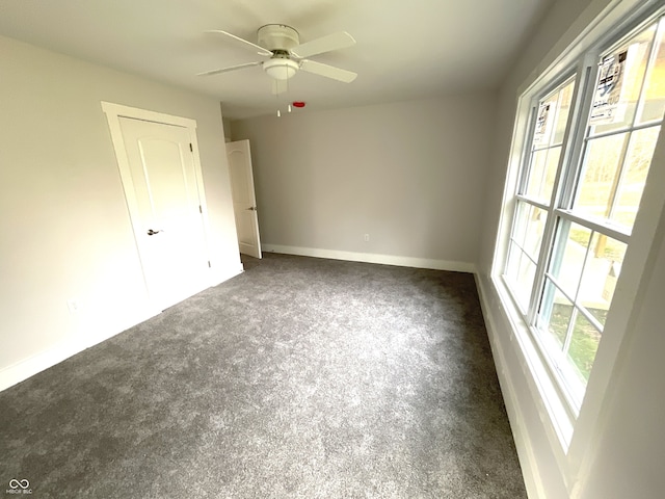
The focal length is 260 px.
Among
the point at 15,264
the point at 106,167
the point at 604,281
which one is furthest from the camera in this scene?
the point at 106,167

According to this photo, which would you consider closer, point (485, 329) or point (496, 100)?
point (485, 329)

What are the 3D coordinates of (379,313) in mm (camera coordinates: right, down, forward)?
(505, 683, 2795)

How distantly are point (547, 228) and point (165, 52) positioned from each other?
297cm

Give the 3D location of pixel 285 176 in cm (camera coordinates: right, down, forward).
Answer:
(-83, -128, 458)

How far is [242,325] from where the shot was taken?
8.61ft

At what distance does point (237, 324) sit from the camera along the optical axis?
2645 millimetres

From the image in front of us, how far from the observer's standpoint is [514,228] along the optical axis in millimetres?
2311

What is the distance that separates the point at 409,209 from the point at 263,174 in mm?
2659

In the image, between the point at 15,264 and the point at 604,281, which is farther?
the point at 15,264

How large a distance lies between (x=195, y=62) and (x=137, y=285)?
2219 mm

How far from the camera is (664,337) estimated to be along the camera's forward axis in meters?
0.59

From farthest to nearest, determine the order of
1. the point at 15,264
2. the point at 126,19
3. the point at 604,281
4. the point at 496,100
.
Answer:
the point at 496,100
the point at 15,264
the point at 126,19
the point at 604,281

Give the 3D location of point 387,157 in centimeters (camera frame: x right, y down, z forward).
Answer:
(80, -135, 385)

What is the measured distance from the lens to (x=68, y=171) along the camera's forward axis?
2145 millimetres

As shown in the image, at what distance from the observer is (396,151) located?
12.4ft

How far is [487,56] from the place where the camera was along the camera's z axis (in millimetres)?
2240

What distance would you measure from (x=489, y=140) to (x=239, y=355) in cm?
374

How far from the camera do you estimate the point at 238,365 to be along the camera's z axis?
2.08 m

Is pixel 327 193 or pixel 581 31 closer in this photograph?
pixel 581 31

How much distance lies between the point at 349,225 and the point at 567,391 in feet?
11.4

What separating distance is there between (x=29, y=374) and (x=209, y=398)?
4.99 feet

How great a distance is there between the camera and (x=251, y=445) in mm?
1451
